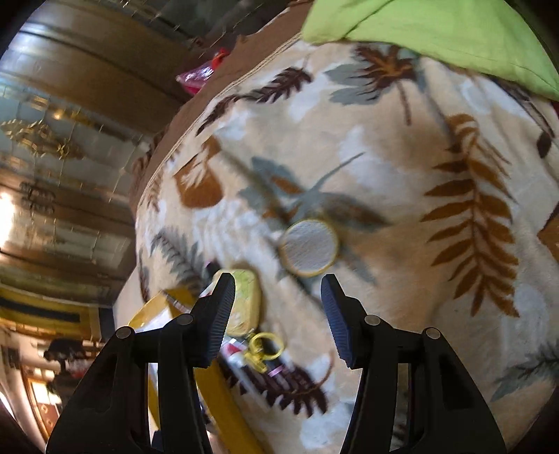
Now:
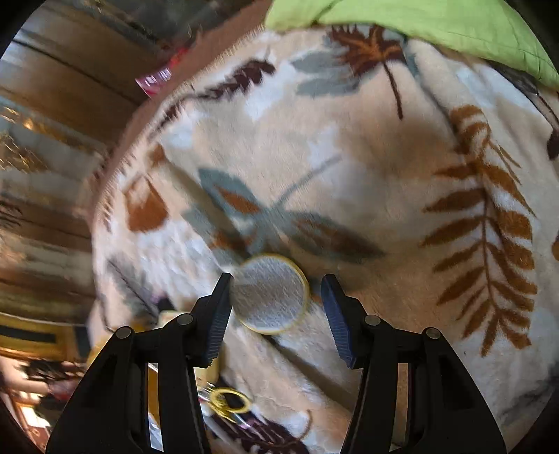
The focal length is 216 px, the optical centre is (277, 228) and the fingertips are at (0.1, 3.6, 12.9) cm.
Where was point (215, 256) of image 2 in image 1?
[266, 224]
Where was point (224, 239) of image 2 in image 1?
[273, 211]
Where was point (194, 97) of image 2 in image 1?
[241, 96]
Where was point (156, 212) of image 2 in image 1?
[210, 192]
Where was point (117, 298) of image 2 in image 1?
[163, 268]
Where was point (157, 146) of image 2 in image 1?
[209, 137]
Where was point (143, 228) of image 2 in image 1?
[198, 205]
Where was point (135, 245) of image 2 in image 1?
[189, 220]
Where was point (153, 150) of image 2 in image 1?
[206, 140]
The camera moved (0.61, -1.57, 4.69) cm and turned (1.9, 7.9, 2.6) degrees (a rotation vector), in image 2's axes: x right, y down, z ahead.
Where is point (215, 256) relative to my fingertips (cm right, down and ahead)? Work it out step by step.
Match in image 1: (266, 224)
Lens distortion: small
Corrected for the turn = (266, 224) rotated by (-1.9, -7.9, -2.6) degrees = (236, 232)
Disparity in y = 232 - 256 = -24 px
Pixels from centre = 232 - 228 = 4 px
Depth = (focal length * move down - pixels from centre * move ahead) / disparity = (216 * (-1.57) - 4 * 4.69) / (-24) = (-339.12 - 18.76) / (-24) = -357.88 / (-24) = 14.9 cm
Right of the camera = (x - centre x) * depth / focal length = (215 - 277) * 14.9 / 216 = -4.3 cm
Down from the camera = (y - centre y) * depth / focal length = (256 - 228) * 14.9 / 216 = 1.9 cm
From the fingertips = (right, down, depth) - fingertips = (-4.3, 1.9, 14.9) - (0.1, 3.6, 12.9) = (-4.4, -1.7, 2.0) cm
Is that point where the fingertips would close? no
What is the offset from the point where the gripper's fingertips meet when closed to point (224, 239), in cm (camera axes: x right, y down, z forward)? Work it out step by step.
Match in image 1: (273, 211)
Lens distortion: small
Corrected for the turn = (273, 211) rotated by (-1.9, -7.9, -2.6) degrees = (242, 219)
Disparity in y = 219 - 239 = -20 px
Pixels from centre = 219 - 228 = -9 px
Depth = (focal length * move down - pixels from centre * move ahead) / disparity = (216 * (-1.57) - (-9) * 4.69) / (-20) = (-339.12 - (-42.21)) / (-20) = -296.91 / (-20) = 14.8 cm
Right of the camera = (x - centre x) * depth / focal length = (224 - 277) * 14.8 / 216 = -3.6 cm
Down from the camera = (y - centre y) * depth / focal length = (239 - 228) * 14.8 / 216 = 0.8 cm
From the fingertips = (right, down, depth) - fingertips = (-3.6, 0.8, 14.8) - (0.1, 3.6, 12.9) = (-3.7, -2.8, 1.9) cm
Is that point where the fingertips would close? no
